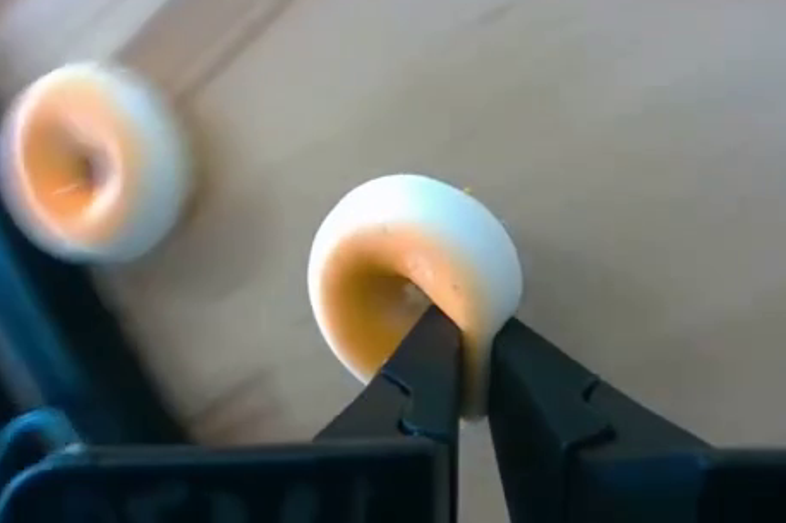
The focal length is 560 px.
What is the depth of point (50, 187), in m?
0.145
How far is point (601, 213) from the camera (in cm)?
12.2
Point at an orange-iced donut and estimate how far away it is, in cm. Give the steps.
Position in the image: (91, 153)
Edges: (31, 85), (151, 245)
Apparent size = √((151 − 31)² + (245 − 85)²) = 200 px
Real size ≈ 5.0 cm
Depth = focal length × real size ÷ apparent size = 560 × 5.0 ÷ 200 = 14.0 cm
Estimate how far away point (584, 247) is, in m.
0.124
